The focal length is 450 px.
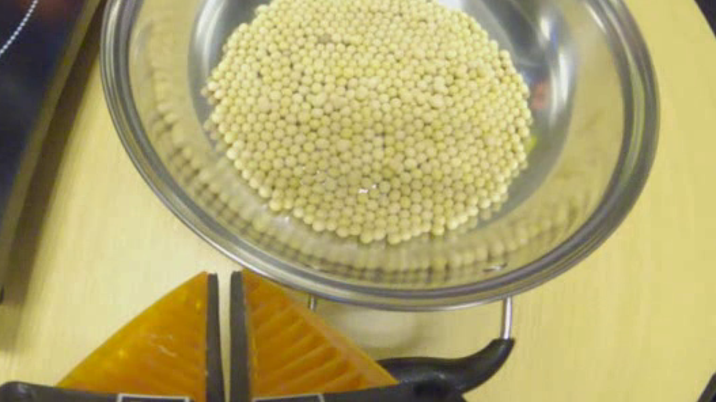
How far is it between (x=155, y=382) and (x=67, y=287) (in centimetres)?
15.9

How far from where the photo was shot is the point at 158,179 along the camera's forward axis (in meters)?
0.156

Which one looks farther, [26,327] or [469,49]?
[469,49]

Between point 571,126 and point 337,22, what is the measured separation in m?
0.161

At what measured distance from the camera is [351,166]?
22.5 centimetres

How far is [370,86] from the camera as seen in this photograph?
0.239 m

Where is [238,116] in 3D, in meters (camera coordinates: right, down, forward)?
(-0.063, -0.051, 0.222)

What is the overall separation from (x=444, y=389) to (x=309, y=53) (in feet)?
0.705

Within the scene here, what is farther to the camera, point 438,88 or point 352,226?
point 438,88

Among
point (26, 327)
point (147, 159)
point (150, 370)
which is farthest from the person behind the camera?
point (26, 327)

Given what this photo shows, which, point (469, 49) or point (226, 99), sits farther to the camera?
point (469, 49)

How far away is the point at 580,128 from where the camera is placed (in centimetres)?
23.2

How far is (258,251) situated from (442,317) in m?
0.115

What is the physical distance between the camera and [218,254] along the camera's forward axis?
0.219m

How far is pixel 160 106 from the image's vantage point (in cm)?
18.6

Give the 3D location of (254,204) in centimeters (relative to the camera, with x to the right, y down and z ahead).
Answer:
(-4.8, 0.2, 20.4)

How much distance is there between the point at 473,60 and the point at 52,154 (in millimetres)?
269

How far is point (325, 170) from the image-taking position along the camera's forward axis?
22.3 centimetres

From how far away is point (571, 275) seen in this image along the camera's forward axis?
237mm

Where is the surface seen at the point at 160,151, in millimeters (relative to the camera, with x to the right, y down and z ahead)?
(-81, -22, 167)

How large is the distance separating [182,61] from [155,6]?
0.127 ft

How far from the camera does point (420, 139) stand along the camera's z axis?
0.235m

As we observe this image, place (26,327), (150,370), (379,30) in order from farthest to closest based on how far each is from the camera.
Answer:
(379,30) → (26,327) → (150,370)
